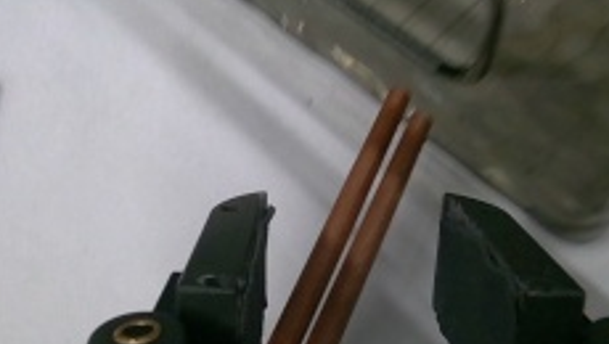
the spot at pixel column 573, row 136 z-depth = 9.7 cm
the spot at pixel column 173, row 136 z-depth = 15.0 cm
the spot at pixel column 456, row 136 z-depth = 12.5 cm
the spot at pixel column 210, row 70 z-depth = 15.8 cm
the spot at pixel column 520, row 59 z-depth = 9.3 cm
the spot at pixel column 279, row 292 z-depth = 12.4 cm
